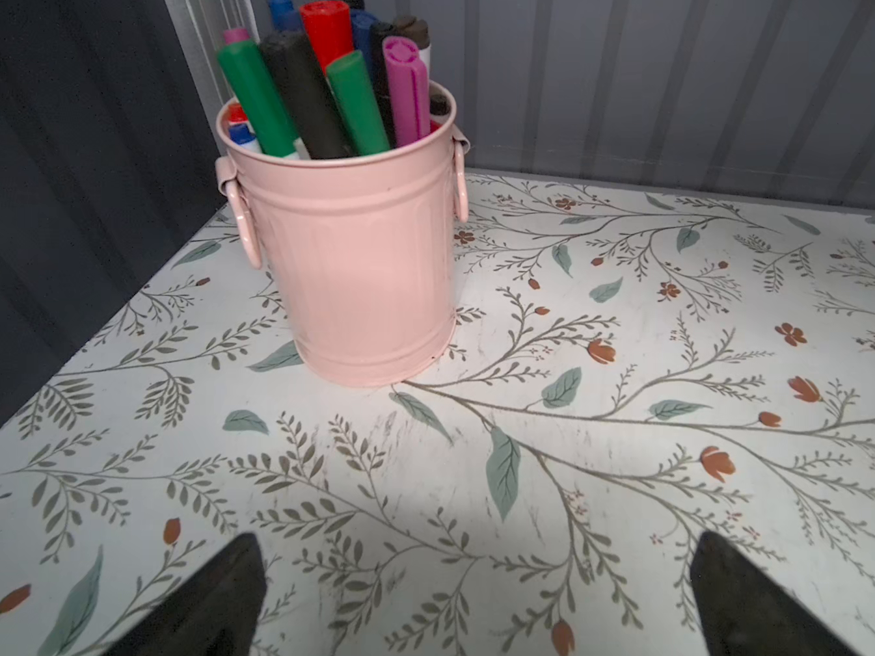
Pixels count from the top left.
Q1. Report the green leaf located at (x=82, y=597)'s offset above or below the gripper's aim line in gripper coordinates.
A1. Down: 7.4 cm.

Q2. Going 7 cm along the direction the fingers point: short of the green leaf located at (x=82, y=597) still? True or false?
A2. False.

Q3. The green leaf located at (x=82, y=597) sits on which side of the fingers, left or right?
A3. left

